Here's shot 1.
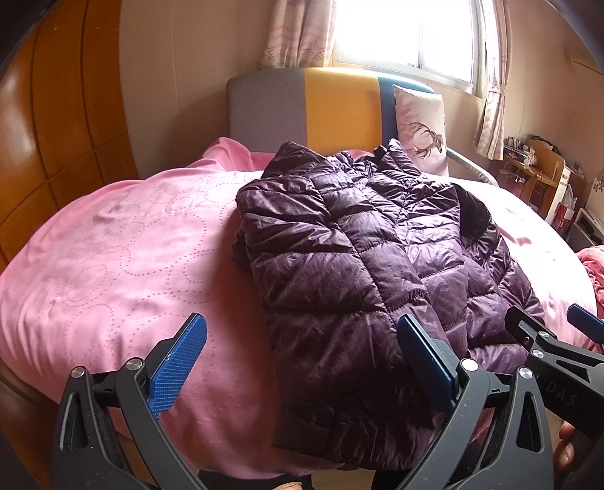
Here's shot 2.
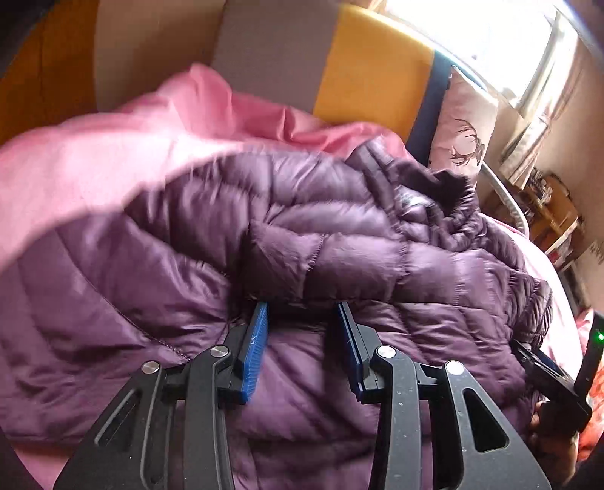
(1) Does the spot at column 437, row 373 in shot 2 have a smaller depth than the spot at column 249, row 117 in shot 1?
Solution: Yes
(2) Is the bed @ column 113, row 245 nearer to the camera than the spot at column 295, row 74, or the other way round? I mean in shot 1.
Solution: bed @ column 113, row 245
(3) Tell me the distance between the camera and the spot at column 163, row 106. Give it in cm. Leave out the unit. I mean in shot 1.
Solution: 107.8
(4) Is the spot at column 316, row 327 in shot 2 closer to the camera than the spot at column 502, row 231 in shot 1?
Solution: Yes
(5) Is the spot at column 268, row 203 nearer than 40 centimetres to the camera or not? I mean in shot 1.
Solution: Yes
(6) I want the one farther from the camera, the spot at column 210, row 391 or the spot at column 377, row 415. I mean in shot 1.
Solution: spot at column 210, row 391
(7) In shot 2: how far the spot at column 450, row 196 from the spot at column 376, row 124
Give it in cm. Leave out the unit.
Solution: 59.7
